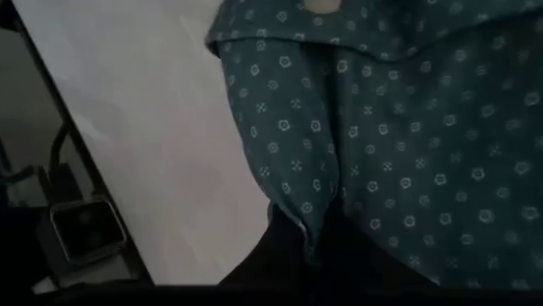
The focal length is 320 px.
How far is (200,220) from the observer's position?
0.219 m

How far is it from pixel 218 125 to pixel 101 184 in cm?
12.1

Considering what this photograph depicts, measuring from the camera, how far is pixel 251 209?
0.200 metres

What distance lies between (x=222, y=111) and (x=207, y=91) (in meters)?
0.018

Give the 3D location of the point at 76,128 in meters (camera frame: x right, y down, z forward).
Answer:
(-0.169, -0.021, 0.275)

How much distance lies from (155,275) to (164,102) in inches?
5.11

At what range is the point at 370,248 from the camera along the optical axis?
0.070 meters

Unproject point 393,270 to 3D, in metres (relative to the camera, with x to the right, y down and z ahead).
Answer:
(0.024, 0.023, 0.061)

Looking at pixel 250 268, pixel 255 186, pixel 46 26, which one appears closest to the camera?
pixel 250 268

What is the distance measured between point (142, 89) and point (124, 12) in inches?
2.37

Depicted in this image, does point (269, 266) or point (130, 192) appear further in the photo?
point (130, 192)

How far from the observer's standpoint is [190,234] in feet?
0.734

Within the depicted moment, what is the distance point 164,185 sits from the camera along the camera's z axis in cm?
23.2

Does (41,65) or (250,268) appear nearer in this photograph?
(250,268)

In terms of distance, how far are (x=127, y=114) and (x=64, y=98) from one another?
79mm

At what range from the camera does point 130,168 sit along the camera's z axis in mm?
246

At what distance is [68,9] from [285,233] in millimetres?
293

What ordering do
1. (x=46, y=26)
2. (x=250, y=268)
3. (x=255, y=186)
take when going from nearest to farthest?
(x=250, y=268), (x=255, y=186), (x=46, y=26)

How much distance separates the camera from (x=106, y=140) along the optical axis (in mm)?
256

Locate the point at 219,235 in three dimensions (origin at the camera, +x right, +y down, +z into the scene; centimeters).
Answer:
(-3.5, 5.5, 21.3)

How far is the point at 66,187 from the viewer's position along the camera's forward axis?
238 millimetres

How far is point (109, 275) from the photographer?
0.747ft

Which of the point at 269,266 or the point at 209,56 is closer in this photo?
the point at 269,266
